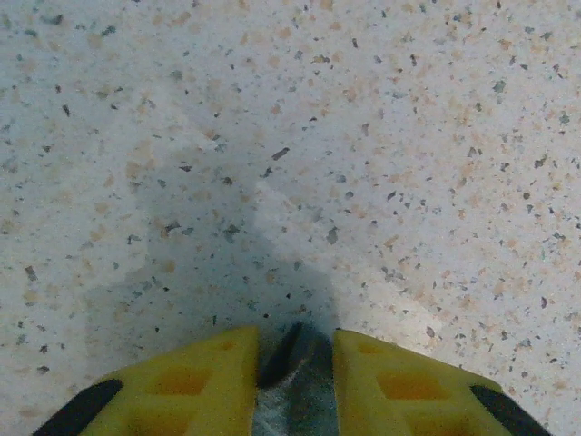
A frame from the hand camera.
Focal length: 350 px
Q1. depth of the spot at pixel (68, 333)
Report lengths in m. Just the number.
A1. 0.083

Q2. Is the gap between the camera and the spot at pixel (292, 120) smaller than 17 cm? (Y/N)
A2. Y.

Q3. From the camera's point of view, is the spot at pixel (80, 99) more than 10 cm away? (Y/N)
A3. N.

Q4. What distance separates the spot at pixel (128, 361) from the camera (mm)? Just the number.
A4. 87

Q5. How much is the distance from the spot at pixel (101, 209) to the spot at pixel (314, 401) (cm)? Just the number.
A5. 7.3

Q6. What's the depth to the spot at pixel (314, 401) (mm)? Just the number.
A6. 95

